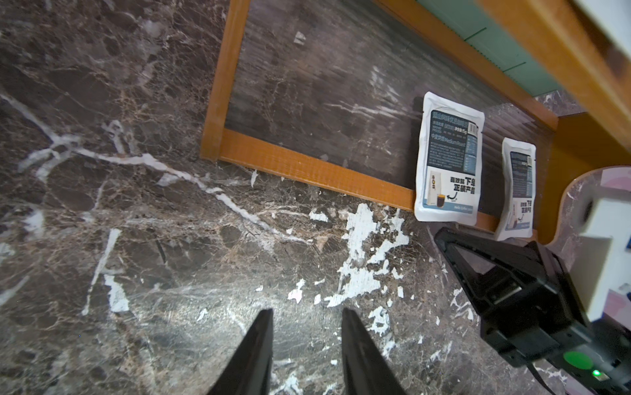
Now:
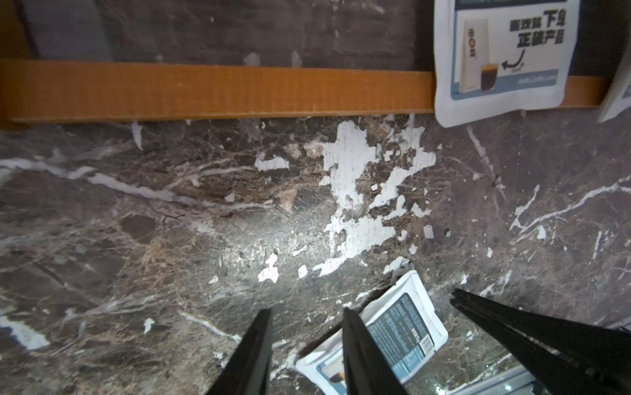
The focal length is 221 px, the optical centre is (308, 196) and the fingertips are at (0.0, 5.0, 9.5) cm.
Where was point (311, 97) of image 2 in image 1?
[356, 186]
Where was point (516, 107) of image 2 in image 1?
[453, 220]
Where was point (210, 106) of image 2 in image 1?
[310, 177]
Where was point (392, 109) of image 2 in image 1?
[392, 203]
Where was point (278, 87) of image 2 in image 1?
[342, 177]
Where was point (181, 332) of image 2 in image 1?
[222, 328]
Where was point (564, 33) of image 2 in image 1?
[474, 189]
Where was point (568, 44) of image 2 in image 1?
[476, 195]
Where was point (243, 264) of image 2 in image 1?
[282, 281]
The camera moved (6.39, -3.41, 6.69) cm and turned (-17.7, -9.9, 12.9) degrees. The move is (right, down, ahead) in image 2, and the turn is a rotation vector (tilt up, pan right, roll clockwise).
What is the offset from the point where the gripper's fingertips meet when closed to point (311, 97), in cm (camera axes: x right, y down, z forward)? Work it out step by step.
Same point in image 1: (356, 186)
Lens distortion: small
Without the rotation = (356, 186) rotated by (17.7, 9.9, -12.9) degrees = (391, 95)
Disparity in x = 391 − 311 = 80 px
Pixels from centre = 391 − 308 = 83 px
Depth = (focal length × move right − pixels from centre × move ahead) ÷ disparity = (221 × 6.39 − 83 × 6.69) ÷ 80 = (1412.19 − 555.27) ÷ 80 = 856.92 ÷ 80 = 10.7 cm
Right of the camera ≈ 0.1 cm
Down from the camera ≈ -4.5 cm
Offset = (right, down, depth) − fingertips = (0.1, -4.5, 10.7) − (0.0, 5.0, 9.5) = (0.1, -9.5, 1.2) cm
If I closed now, would that point be between the fingertips? no
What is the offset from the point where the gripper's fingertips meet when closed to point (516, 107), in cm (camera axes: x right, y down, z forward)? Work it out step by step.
Same point in image 1: (453, 220)
Lens distortion: small
Without the rotation = (453, 220) rotated by (17.7, 9.9, -12.9) degrees = (517, 105)
Disparity in y = 105 − 107 = -2 px, too small to triangulate
Estimated depth ≈ 14.2 cm
Right of the camera ≈ 13.5 cm
Down from the camera ≈ -5.4 cm
Offset = (right, down, depth) − fingertips = (13.5, -5.4, 14.2) − (0.0, 5.0, 9.5) = (13.5, -10.4, 4.7) cm
If I closed now, would that point be between the fingertips? no
